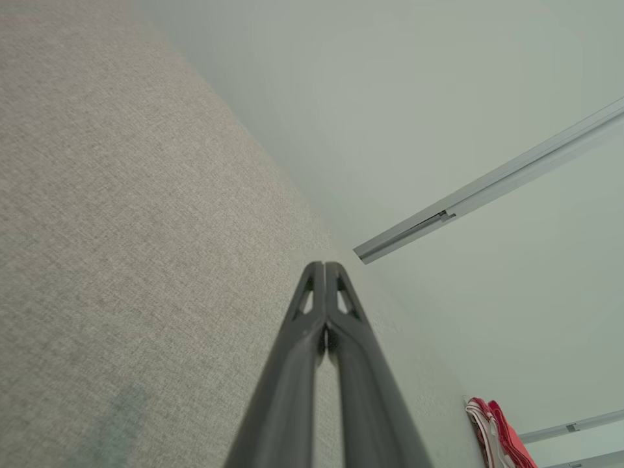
Quick one: depth of point (44, 356) (inches)? Roughly is fine.
=> The depth is 5 inches.
So how far away from us is point (400, 253) in this picture (inches)? Roughly is fine.
=> Somewhere near 33 inches.
What is the depth value of point (481, 257) (inches)? Roughly is fine.
=> The depth is 31 inches.
Which object lies further away from the lens, point (4, 307) or point (264, 293)?
=> It would be point (264, 293).
